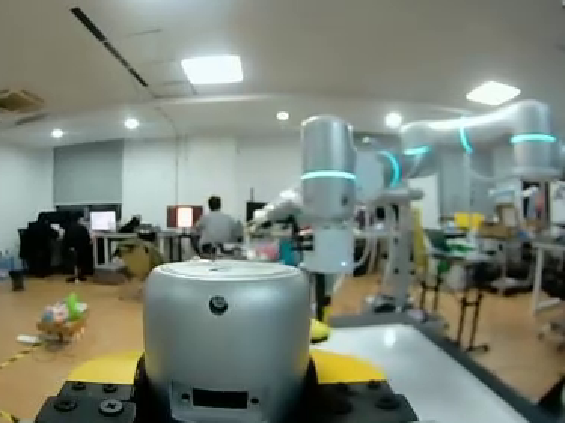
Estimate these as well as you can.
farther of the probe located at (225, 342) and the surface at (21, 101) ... surface at (21, 101)
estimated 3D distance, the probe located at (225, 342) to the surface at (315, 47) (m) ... 3.2
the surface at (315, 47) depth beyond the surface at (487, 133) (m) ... 2.1
